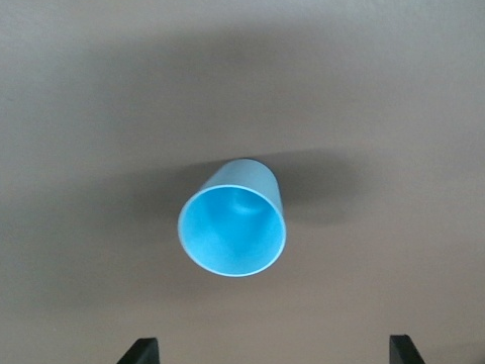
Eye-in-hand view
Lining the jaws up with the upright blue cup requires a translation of 4.9 cm left and 1.8 cm up.
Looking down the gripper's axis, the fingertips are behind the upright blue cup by 18.9 cm.
